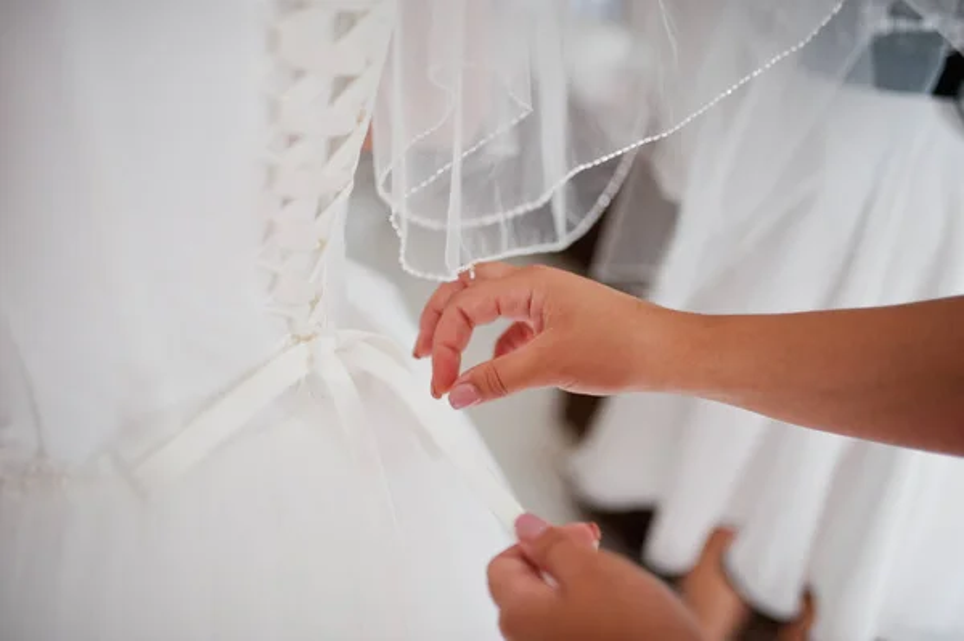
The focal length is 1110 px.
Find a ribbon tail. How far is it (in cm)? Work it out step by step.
Pixel: (441, 434)
Edge pixels: (360, 344), (514, 522)
Size in pixels = sqrt((514 - 360)^2 + (522 - 344)^2) = 235 px
Actual size: about 16.0 cm
Distance = focal length * actual size / size in pixels = 1110 * 16.0 / 235 = 75.6 cm
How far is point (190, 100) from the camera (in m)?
0.64
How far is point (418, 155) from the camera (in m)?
0.73
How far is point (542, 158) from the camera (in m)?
0.80
